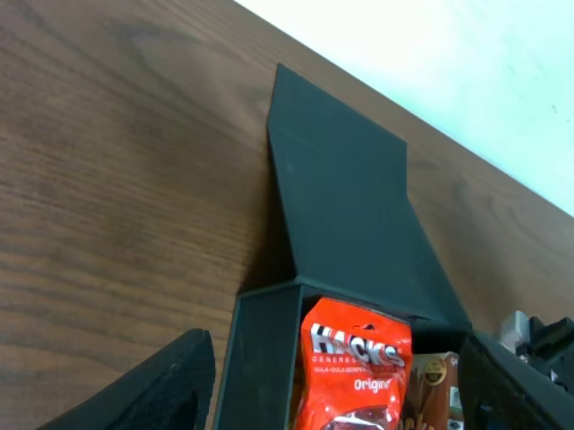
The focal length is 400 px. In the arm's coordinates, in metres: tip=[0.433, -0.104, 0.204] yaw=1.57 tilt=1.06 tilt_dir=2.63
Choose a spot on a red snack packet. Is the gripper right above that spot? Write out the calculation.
Red snack packet: pixel (357, 342)
Going straight down, the gripper lands at: (100, 365)
Gap right in the image ≈ 0.149 m
Gap up in the image ≈ 0.020 m
Image right, in the arm's axes = (cos(yaw), sin(yaw)) = (cos(1.57), sin(1.57)) = (0.001, 1.000)
Image up, in the arm's axes = (-sin(yaw), cos(yaw)) = (-1.000, 0.001)
Move = gap right × image right + gap up × image up = 0.149 × (0.001, 1.000) + 0.020 × (-1.000, 0.001) = (-0.020, 0.149) m
Target = tip + move = (0.433, -0.104) + (-0.020, 0.149) = (0.413, 0.045) m
Distance to move = √((-0.020)² + 0.149²) = 0.150 m
Lined up (within 0.02 m)? 0.150 ≥ 0.02, so no
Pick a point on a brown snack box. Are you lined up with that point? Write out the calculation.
Brown snack box: pixel (433, 404)
Going straight down, the gripper lands at: (100, 365)
Gap right in the image ≈ 0.238 m
Gap up in the image ≈ -0.024 m
Image right, in the arm's axes = (cos(yaw), sin(yaw)) = (cos(1.57), sin(1.57)) = (0.001, 1.000)
Image up, in the arm's axes = (-sin(yaw), cos(yaw)) = (-1.000, 0.001)
Move = gap right × image right + gap up × image up = 0.238 × (0.001, 1.000) + (-0.024) × (-1.000, 0.001) = (0.024, 0.238) m
Target = tip + move = (0.433, -0.104) + (0.024, 0.238) = (0.457, 0.134) m
Distance to move = √(0.024² + 0.238²) = 0.239 m
Lined up (within 0.02 m)? 0.239 ≥ 0.02, so no
